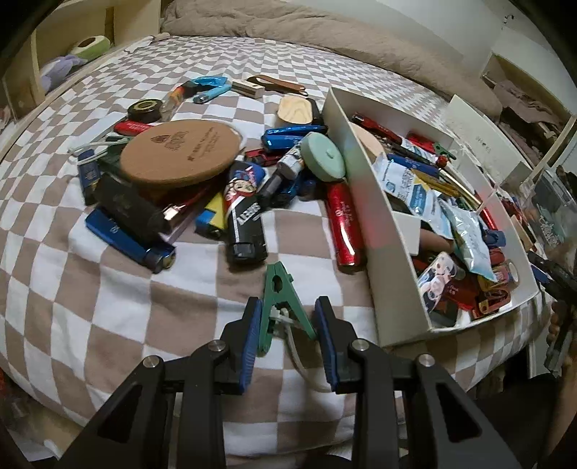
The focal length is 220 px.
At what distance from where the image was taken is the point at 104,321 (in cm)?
9.2

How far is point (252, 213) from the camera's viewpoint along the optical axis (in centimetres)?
14.3

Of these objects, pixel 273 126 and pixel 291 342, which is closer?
pixel 291 342

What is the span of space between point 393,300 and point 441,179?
0.767 ft

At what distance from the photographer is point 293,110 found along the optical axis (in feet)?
0.790

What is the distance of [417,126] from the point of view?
0.286 metres

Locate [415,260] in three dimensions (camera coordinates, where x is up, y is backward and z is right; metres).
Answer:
(-0.010, -0.160, 0.106)

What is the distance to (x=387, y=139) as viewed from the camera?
10.49 inches

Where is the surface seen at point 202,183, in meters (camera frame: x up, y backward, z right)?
(0.046, -0.146, -0.060)

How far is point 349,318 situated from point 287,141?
0.171 meters

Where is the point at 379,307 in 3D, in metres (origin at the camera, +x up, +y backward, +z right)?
(-0.040, -0.137, 0.063)

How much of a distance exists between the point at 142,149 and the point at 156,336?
132 millimetres

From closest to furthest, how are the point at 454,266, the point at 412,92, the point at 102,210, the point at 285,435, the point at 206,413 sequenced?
1. the point at 206,413
2. the point at 285,435
3. the point at 102,210
4. the point at 454,266
5. the point at 412,92

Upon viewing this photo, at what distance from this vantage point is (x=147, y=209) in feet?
0.376

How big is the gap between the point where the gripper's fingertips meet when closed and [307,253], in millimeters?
43

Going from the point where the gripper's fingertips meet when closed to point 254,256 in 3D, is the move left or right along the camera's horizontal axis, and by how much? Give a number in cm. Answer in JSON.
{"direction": "left", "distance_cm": 1.9}

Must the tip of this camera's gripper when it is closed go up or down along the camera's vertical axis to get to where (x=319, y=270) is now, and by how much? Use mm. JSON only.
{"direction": "up", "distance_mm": 19}

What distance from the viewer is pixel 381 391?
53 mm

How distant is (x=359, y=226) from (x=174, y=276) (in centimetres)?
13.8

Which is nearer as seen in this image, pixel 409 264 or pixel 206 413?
pixel 206 413

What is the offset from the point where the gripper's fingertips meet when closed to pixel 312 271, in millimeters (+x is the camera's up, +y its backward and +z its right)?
(19, -19, 18)

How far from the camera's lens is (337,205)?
177 mm

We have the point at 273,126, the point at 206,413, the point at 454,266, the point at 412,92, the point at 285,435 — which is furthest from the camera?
the point at 412,92

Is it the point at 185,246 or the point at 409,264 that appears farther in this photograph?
the point at 185,246

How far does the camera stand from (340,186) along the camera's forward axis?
7.40 inches

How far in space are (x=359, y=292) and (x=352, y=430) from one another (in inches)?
3.90

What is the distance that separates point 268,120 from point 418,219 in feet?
0.708
